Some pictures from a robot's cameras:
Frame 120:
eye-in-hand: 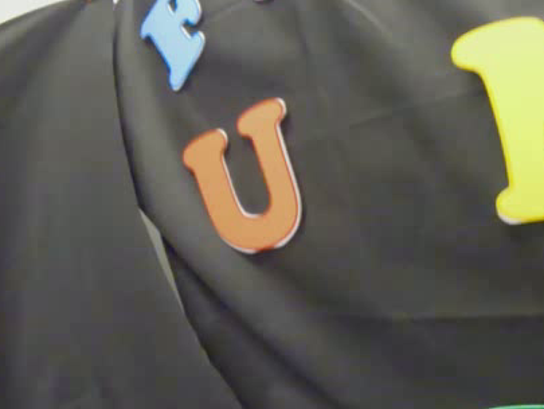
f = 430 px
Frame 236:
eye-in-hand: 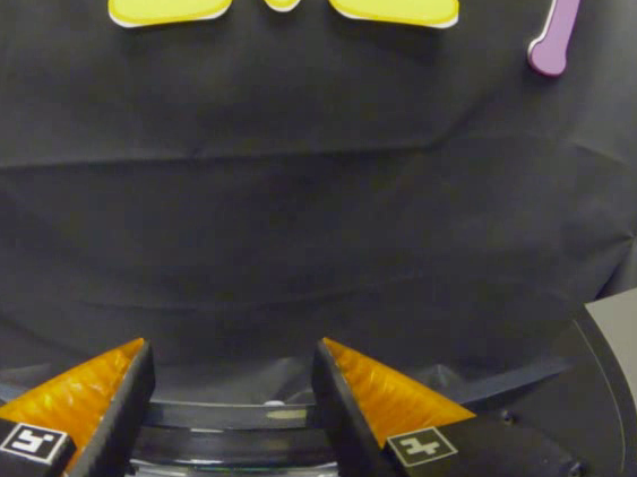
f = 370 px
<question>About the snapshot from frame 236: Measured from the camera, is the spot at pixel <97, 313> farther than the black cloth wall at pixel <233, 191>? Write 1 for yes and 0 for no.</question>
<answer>1</answer>
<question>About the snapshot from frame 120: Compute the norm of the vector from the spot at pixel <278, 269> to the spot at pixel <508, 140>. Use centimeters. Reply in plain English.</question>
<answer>It comes to 49.6cm.</answer>
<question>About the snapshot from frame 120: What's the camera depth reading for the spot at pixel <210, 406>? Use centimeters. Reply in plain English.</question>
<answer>Estimated at 93.8cm.</answer>
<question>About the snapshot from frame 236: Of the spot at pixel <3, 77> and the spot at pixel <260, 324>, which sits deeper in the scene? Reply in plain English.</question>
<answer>My answer is the spot at pixel <260, 324>.</answer>
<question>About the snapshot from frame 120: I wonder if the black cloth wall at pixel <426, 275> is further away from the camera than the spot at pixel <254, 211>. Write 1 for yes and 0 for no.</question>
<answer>0</answer>
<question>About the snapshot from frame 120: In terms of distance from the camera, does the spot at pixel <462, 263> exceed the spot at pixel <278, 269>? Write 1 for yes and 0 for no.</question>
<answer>0</answer>
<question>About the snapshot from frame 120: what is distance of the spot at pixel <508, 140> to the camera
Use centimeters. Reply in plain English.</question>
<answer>About 48.3cm.</answer>
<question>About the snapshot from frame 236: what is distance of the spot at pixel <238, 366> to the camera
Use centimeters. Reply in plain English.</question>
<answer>75.6cm or so.</answer>
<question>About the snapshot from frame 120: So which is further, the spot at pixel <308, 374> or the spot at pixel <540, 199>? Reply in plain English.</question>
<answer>The spot at pixel <308, 374> is the more distant one.</answer>
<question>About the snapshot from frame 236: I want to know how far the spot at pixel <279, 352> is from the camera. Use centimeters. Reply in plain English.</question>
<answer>73.7cm.</answer>
